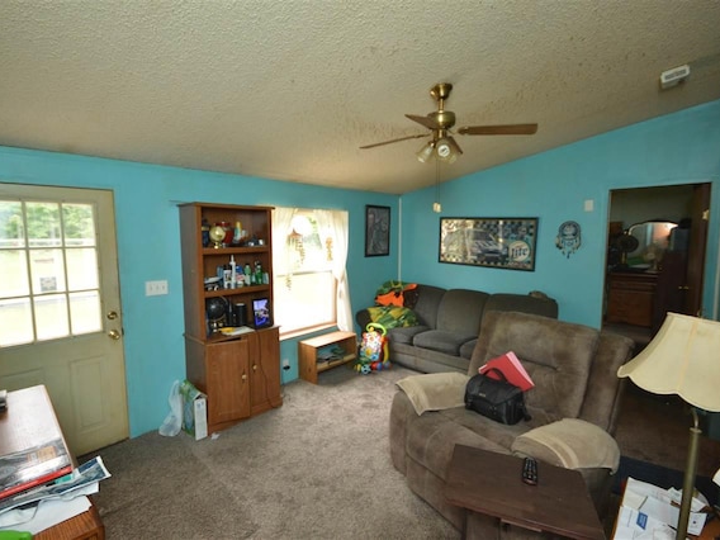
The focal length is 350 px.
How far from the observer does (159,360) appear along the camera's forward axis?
296 cm

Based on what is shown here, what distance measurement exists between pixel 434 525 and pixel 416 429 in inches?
20.1

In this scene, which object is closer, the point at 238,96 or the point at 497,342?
the point at 238,96

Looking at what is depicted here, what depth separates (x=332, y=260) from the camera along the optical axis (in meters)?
4.55

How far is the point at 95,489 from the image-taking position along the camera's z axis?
1179 millimetres

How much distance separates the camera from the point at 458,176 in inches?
190

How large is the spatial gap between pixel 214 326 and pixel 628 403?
4.15 meters

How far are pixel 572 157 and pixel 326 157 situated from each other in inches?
108

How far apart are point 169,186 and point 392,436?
2655 mm

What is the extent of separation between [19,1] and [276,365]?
9.53 feet

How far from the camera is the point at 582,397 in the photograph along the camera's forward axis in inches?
85.8

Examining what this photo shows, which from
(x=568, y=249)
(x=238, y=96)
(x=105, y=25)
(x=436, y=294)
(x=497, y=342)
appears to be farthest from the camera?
(x=436, y=294)

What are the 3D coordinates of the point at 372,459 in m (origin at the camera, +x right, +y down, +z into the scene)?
(0.08, 1.41, 2.64)

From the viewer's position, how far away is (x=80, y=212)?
2.49m

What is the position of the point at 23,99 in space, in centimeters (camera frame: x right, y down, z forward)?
(-173, -87, 173)

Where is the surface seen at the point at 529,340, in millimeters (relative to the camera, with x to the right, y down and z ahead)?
(1145, 479, 2461)

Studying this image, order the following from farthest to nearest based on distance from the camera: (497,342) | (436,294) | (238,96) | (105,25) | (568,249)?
(436,294)
(568,249)
(497,342)
(238,96)
(105,25)

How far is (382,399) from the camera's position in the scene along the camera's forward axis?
3613 millimetres

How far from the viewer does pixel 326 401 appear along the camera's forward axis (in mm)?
3552

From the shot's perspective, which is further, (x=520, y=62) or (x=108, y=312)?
(x=108, y=312)

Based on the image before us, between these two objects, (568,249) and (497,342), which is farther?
(568,249)

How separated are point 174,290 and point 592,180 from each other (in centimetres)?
432

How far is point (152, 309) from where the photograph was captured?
2.90 m
